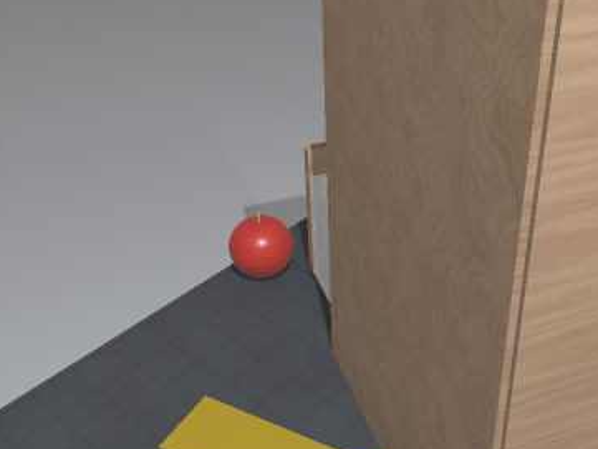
depth of point x=83, y=401
Use centimetres. No need to be exact. Digits only.
=> 72
What's the depth of point x=385, y=222 in this frame, in centimetres? No need to be exact. Digits only.
=> 53
What distance is point x=274, y=411 from the camera at, in centimetres? No need to be exact. Digits only.
=> 70
Give me the range from the camera to point x=383, y=405. Use centimetres. No need to be exact. Digits only.
=> 62
